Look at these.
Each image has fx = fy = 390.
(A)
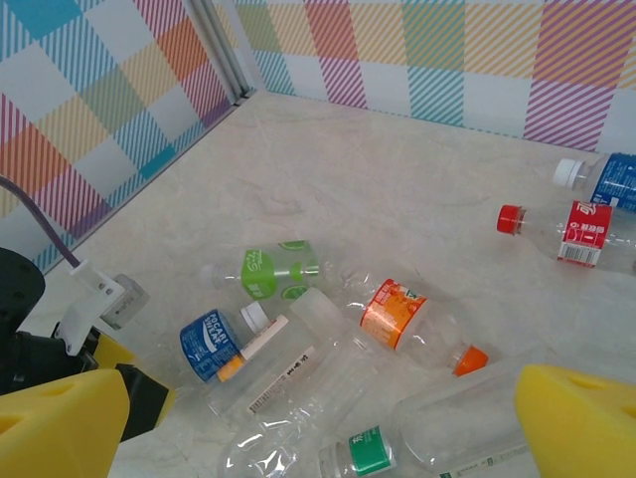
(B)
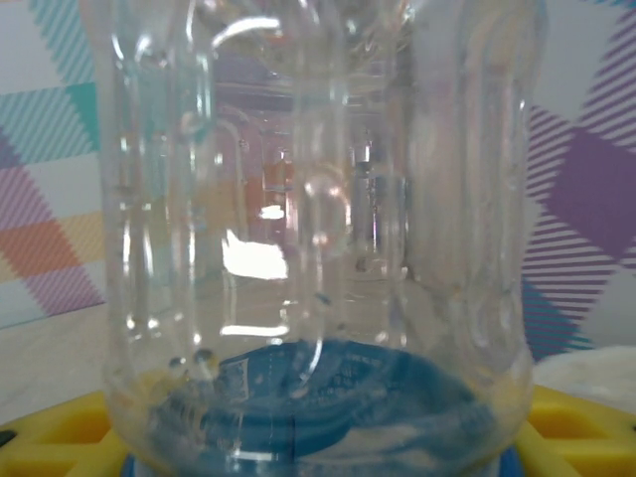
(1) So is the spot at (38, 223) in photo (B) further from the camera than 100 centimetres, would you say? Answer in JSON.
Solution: {"answer": false}
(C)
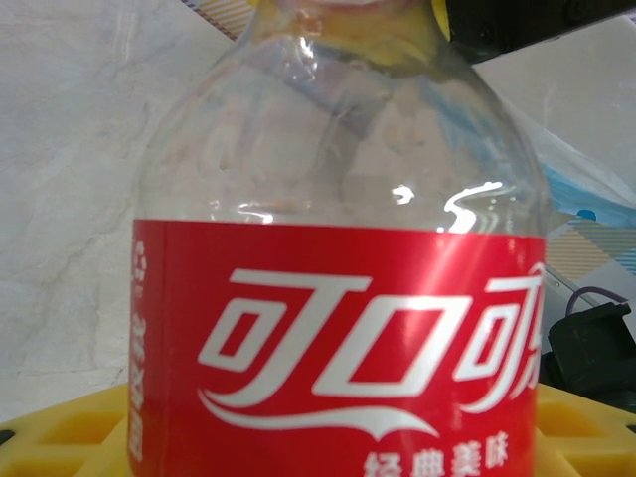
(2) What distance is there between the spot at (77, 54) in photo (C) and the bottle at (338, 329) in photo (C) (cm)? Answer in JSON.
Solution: {"answer_cm": 50.9}
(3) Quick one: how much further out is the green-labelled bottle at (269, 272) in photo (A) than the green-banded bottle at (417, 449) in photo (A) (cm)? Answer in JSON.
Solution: {"answer_cm": 9.5}
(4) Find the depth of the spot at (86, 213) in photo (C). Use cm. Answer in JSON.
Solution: {"answer_cm": 32.2}
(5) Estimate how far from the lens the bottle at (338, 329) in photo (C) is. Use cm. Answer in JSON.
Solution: {"answer_cm": 4.6}
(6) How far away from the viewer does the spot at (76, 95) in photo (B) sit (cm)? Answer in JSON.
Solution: {"answer_cm": 46.9}
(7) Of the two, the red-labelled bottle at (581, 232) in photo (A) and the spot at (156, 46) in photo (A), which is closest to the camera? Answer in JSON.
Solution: {"answer": "red-labelled bottle at (581, 232) in photo (A)"}
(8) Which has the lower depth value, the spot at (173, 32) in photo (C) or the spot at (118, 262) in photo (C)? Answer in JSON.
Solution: {"answer": "spot at (118, 262) in photo (C)"}
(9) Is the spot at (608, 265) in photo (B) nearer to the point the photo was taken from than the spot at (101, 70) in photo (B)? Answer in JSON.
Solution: {"answer": true}
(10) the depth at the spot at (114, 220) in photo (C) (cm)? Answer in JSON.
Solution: {"answer_cm": 33.0}
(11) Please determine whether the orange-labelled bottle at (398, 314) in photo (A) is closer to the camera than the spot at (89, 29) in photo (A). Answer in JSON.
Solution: {"answer": true}
